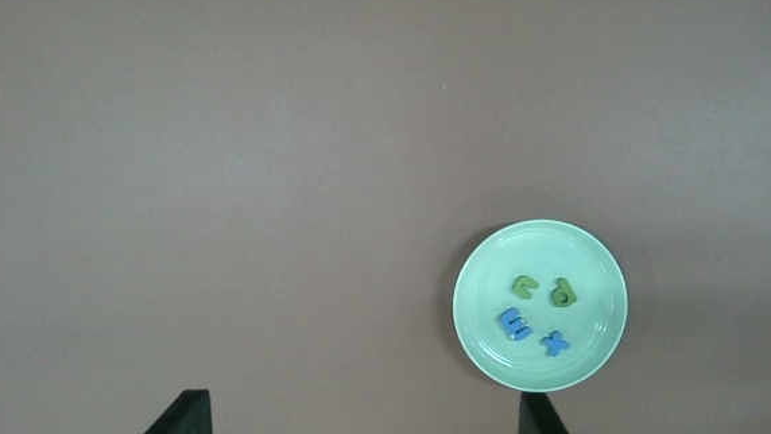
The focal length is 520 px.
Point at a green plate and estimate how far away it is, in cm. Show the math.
Pixel: (542, 251)
Edges: (479, 367), (602, 244)
Size in the image = sqrt((602 - 479)**2 + (367 - 244)**2) = 174 px
Physical size ~ 19.9 cm
Distance = focal length * physical size / size in the image = 520 * 19.9 / 174 = 59.5 cm
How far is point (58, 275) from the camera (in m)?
0.629
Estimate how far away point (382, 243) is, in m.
0.622
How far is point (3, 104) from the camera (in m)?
0.620
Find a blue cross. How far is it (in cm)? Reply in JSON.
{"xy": [557, 345], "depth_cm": 61.3}
